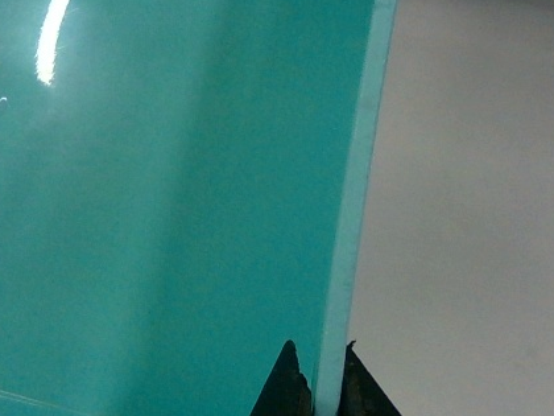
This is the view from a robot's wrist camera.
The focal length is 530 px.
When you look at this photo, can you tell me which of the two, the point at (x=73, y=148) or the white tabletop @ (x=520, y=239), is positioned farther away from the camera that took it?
The white tabletop @ (x=520, y=239)
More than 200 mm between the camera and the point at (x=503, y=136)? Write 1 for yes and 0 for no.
1
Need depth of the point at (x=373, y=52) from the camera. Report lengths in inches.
Around 3.9 in
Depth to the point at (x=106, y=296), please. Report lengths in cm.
Around 19.2 cm
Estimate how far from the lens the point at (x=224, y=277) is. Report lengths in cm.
Around 18.9 cm
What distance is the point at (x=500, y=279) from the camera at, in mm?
Around 322 mm
